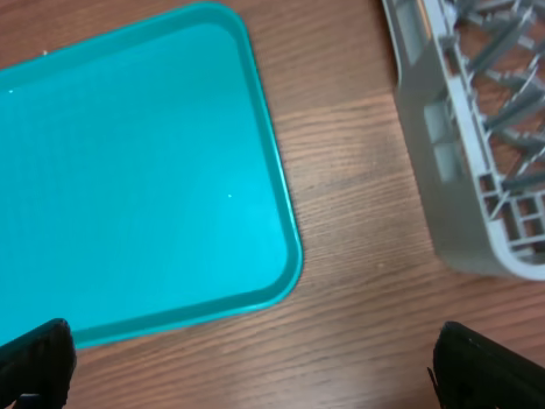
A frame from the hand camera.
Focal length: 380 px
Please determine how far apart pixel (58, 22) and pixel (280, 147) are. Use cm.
29.0 centimetres or so.
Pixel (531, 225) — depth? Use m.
Around 0.317 metres.
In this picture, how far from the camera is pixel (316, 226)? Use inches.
I'd estimate 13.9 inches.
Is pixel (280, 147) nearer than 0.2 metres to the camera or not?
no
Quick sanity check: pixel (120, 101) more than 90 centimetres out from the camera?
no
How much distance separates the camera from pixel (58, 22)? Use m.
Roughly 0.406 metres from the viewpoint.
